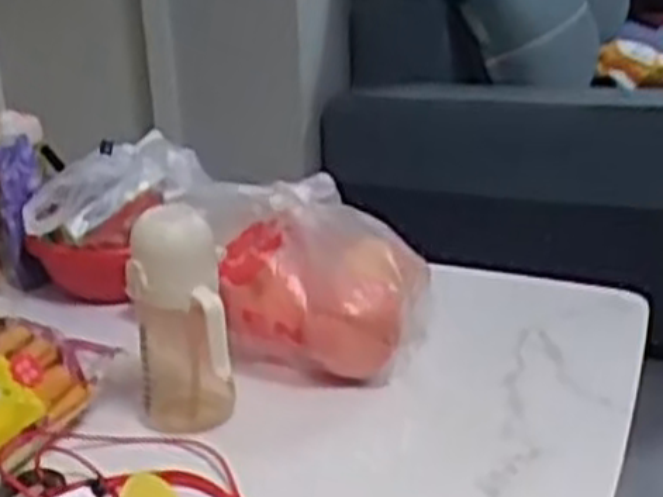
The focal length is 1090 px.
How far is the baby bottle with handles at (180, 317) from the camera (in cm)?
84.7
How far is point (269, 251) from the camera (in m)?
0.928
